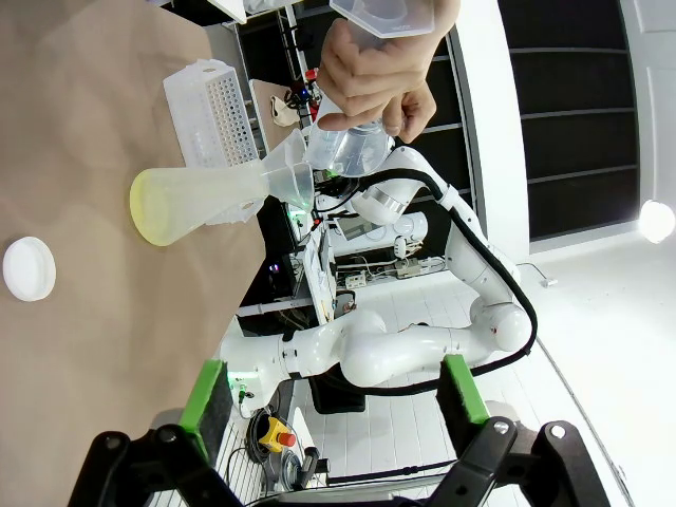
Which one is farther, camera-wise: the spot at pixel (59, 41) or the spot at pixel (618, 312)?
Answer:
spot at pixel (618, 312)
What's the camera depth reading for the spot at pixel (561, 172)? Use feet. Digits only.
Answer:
14.3
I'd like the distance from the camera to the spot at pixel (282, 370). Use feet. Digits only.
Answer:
2.8
